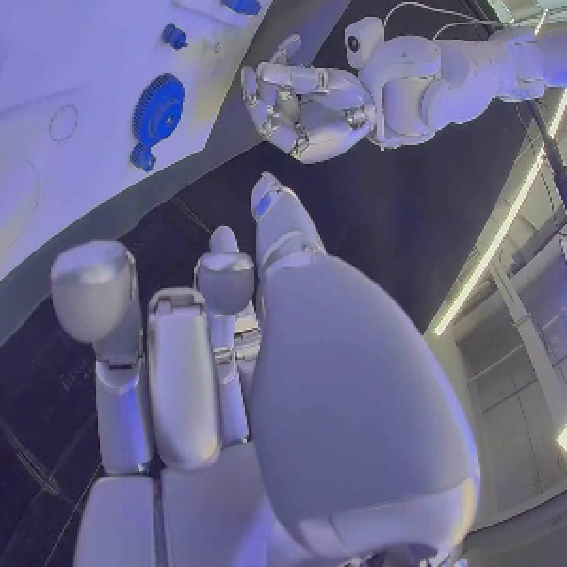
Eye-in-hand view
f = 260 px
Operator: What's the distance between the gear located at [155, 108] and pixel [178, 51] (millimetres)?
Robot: 48 millimetres
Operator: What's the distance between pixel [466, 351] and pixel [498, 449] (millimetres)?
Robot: 1033 millimetres
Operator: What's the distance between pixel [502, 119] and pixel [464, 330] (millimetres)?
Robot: 2416 millimetres
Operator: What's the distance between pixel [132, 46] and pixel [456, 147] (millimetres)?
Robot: 1325 millimetres
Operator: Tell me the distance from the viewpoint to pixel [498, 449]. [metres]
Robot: 1.910 metres
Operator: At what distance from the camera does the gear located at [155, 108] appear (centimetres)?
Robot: 19.3 centimetres
